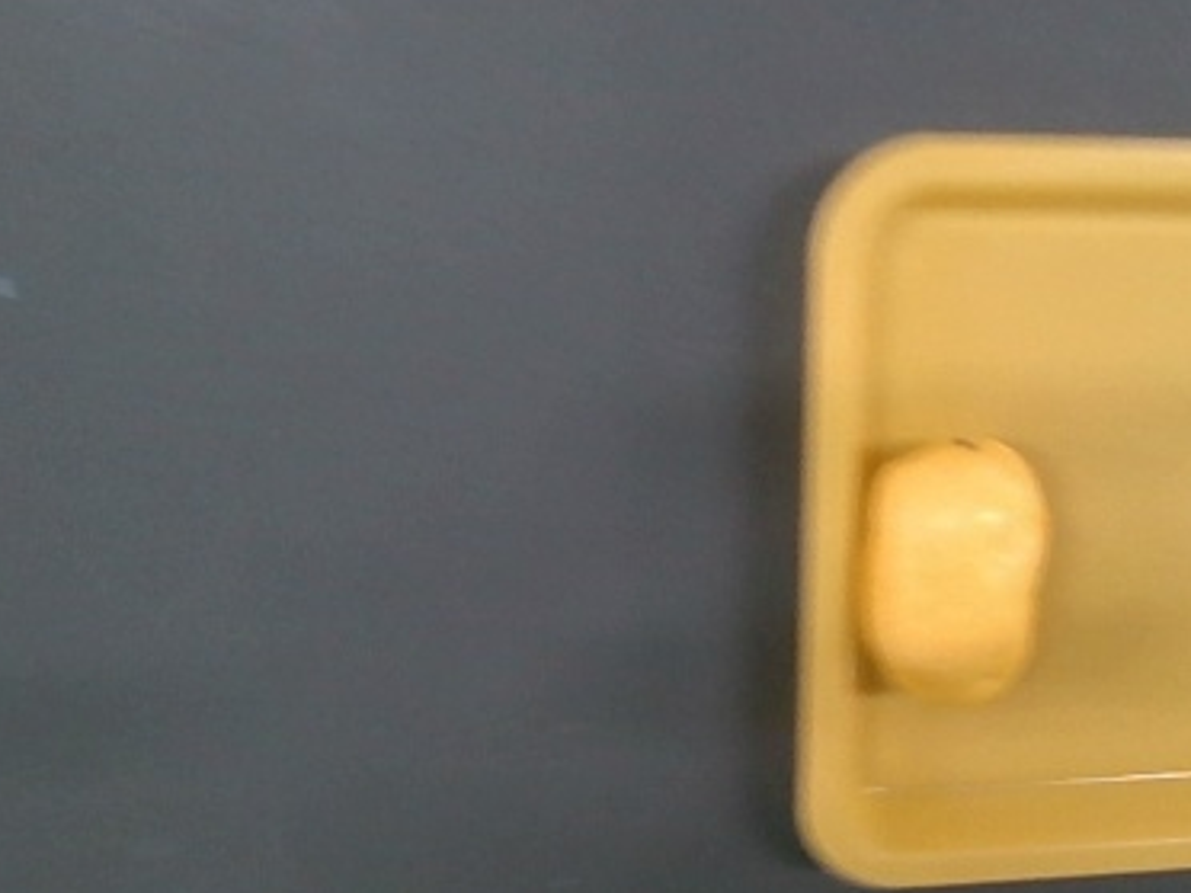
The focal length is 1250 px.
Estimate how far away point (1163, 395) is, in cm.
43.7
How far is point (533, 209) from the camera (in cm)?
39.4
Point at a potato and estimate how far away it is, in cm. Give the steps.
Location: (955, 564)
Opposite edges: (934, 702), (967, 442)
Apparent span = √((967 - 934)² + (702 - 442)²) = 262 px
Real span ≈ 8.7 cm
Depth = focal length · real span / apparent span = 1250 · 8.7 / 262 = 41.5 cm
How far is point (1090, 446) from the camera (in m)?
0.439
